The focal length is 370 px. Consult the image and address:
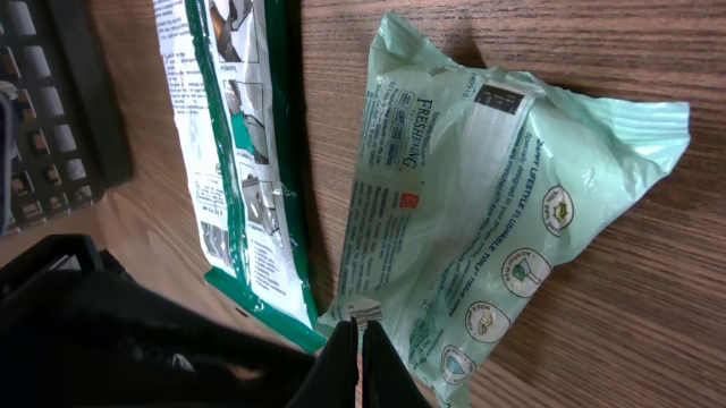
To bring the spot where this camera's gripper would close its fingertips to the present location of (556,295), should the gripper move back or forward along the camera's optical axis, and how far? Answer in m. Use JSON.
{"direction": "forward", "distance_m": 0.024}

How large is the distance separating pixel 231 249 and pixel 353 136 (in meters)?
0.15

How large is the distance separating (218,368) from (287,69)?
12.6 centimetres

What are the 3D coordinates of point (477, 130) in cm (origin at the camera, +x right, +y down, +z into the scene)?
(3.0, -1.8, 9.2)

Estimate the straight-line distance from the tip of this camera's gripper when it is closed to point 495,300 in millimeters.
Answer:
38

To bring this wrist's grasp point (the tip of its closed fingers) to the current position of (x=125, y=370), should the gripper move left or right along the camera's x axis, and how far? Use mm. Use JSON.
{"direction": "left", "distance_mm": 59}

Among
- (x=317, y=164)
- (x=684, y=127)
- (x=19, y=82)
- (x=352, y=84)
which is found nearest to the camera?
(x=684, y=127)

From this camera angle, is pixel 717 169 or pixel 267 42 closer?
pixel 717 169

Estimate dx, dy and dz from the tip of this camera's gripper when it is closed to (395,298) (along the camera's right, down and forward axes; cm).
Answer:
(1.1, -0.5, 2.0)

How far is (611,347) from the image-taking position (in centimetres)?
11.1

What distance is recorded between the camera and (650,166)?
0.08 meters

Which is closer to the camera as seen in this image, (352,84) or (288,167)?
(352,84)

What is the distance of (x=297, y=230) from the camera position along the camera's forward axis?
0.20 meters

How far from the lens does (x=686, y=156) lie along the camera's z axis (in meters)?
0.09

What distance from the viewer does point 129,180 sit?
0.44m

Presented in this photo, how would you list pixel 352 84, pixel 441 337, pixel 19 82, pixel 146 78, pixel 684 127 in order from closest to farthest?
1. pixel 684 127
2. pixel 441 337
3. pixel 352 84
4. pixel 146 78
5. pixel 19 82

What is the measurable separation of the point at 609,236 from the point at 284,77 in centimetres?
14.0

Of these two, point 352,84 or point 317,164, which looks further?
point 317,164

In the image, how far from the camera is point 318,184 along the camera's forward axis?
0.617 ft

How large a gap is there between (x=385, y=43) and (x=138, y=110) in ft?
1.07

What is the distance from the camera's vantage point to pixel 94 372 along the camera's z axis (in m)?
0.09

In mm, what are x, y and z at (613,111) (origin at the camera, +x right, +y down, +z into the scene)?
(61, -22, 88)

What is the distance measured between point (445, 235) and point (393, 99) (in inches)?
1.60

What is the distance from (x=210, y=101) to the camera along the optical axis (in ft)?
0.72

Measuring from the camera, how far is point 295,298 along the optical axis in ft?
0.72

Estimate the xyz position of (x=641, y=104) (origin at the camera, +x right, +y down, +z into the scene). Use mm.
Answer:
(67, -24, 87)
